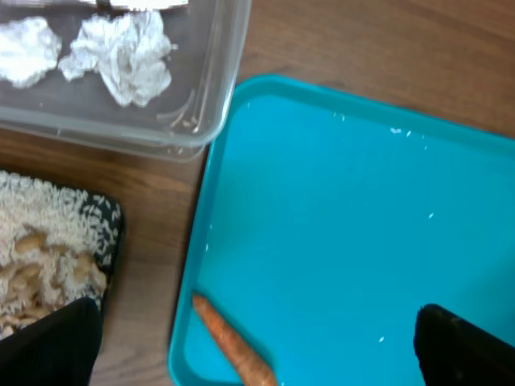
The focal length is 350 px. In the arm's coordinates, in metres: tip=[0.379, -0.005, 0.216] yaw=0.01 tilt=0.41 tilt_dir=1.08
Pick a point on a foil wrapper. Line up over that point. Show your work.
Foil wrapper: pixel (9, 53)
Where the gripper would land: (207, 207)
Error right in the image ≈ -0.136 m
Error up in the image ≈ 0.113 m
Image right, in the arm's axes = (cos(yaw), sin(yaw)) = (cos(0.01), sin(0.01)) = (1.000, 0.010)
Image up, in the arm's axes = (-sin(yaw), cos(yaw)) = (-0.010, 1.000)
Move = error right × image right + error up × image up = -0.136 × (1.000, 0.010) + 0.113 × (-0.010, 1.000) = (-0.137, 0.112) m
New position = tip + move = (0.379, -0.005) + (-0.137, 0.112) = (0.242, 0.107) m
Length of the move = √((-0.137)² + 0.112²) = 0.177 m
Lined up before moving (within 0.02 m)? 0.177 ≥ 0.02, so no
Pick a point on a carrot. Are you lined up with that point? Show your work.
Carrot: pixel (252, 369)
Where the gripper would land: (207, 207)
Error right in the image ≈ 0.038 m
Error up in the image ≈ -0.143 m
Image right, in the arm's axes = (cos(yaw), sin(yaw)) = (cos(0.01), sin(0.01)) = (1.000, 0.010)
Image up, in the arm's axes = (-sin(yaw), cos(yaw)) = (-0.010, 1.000)
Move = error right × image right + error up × image up = 0.038 × (1.000, 0.010) + (-0.143) × (-0.010, 1.000) = (0.039, -0.143) m
New position = tip + move = (0.379, -0.005) + (0.039, -0.143) = (0.418, -0.148) m
Length of the move = √(0.039² + (-0.143)²) = 0.148 m
Lined up (within 0.02 m)? 0.148 ≥ 0.02, so no
